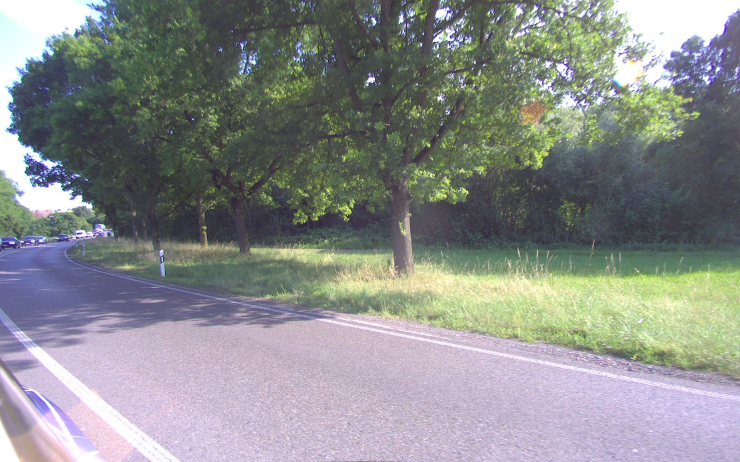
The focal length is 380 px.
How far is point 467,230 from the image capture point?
97.9 ft

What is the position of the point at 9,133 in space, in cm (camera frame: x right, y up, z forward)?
(-2174, 571, 2353)

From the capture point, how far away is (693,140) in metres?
25.9

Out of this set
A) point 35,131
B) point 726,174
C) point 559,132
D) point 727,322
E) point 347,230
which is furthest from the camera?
point 347,230

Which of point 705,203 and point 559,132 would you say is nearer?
point 559,132

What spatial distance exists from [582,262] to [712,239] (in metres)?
10.4

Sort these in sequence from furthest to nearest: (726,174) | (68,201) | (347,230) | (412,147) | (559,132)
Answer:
(68,201) > (347,230) > (726,174) > (412,147) > (559,132)

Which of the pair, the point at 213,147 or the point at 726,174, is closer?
the point at 213,147

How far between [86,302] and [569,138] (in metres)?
11.1

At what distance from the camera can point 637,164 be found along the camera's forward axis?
1127 inches

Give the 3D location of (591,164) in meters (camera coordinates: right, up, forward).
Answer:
(16.46, 4.61, 27.81)

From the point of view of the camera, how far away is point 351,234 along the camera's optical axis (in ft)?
125

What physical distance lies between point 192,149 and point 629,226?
26201 millimetres

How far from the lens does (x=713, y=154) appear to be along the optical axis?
93.3 ft

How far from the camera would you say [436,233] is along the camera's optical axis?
31393 millimetres

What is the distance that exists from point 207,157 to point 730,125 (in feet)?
101

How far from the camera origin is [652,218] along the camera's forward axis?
78.7 feet

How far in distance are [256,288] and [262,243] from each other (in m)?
30.4

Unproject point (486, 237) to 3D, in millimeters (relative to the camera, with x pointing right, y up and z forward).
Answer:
(9751, -610, 30795)

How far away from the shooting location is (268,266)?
15380 mm

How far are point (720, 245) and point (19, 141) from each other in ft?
128

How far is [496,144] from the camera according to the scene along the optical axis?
52.4ft

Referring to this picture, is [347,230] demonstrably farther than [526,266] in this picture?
Yes
